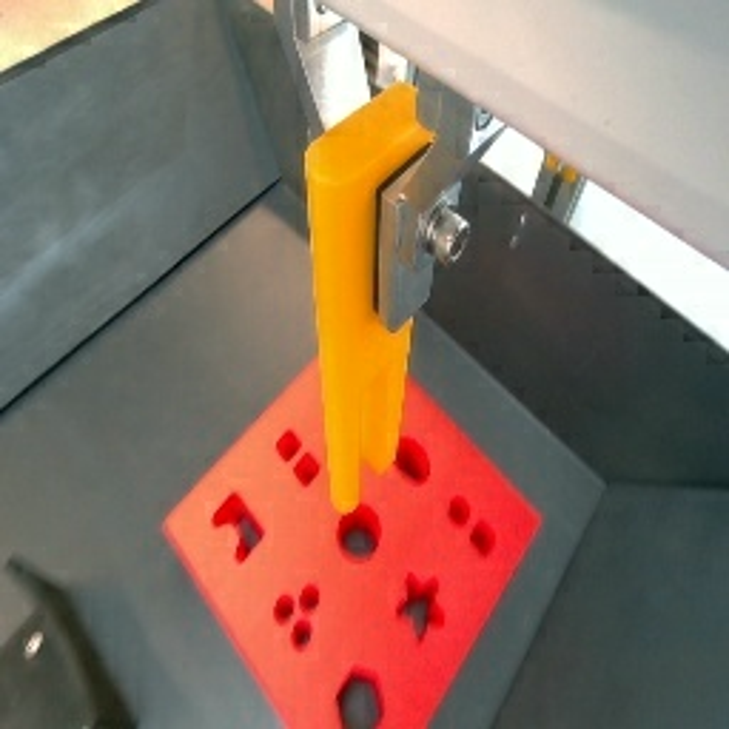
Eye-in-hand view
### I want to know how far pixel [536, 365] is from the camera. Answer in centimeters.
That's 45.7 cm.

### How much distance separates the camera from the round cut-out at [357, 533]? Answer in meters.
About 0.408 m.

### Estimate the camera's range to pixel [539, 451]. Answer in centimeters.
Depth: 46.2 cm.

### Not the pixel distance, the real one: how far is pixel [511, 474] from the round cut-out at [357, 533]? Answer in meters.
Roughly 0.166 m.

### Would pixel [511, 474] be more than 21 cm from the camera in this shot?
Yes

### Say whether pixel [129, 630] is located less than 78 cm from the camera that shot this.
Yes

